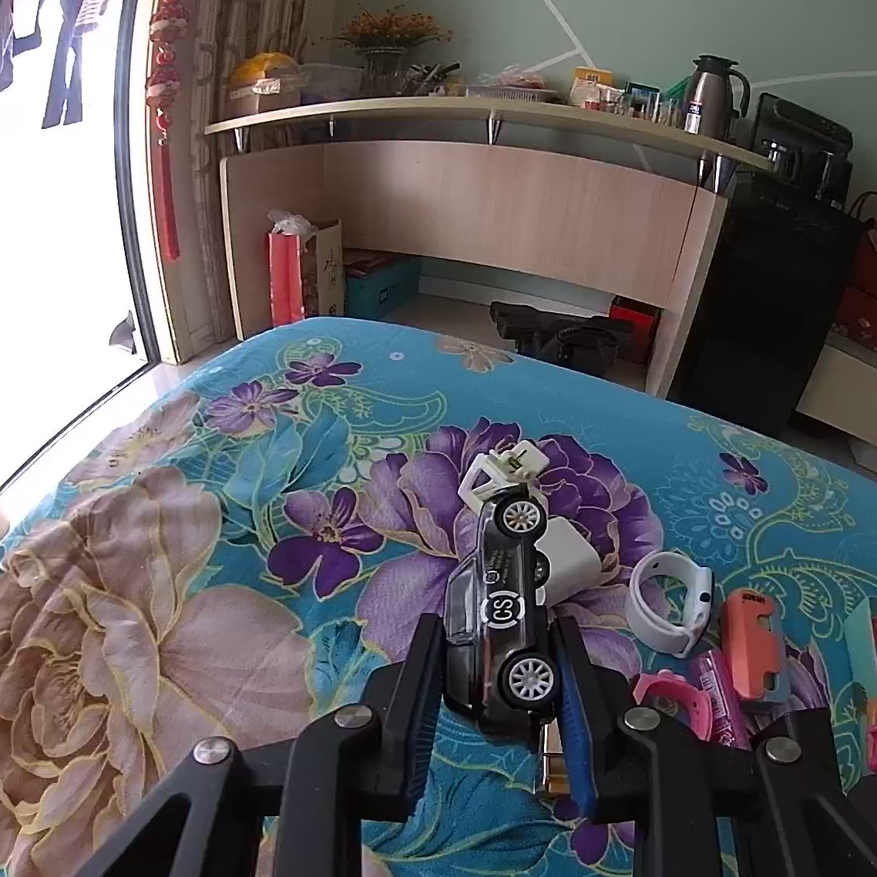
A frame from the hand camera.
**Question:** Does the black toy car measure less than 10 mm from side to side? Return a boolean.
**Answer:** false

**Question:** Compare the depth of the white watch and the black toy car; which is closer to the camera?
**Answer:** black toy car

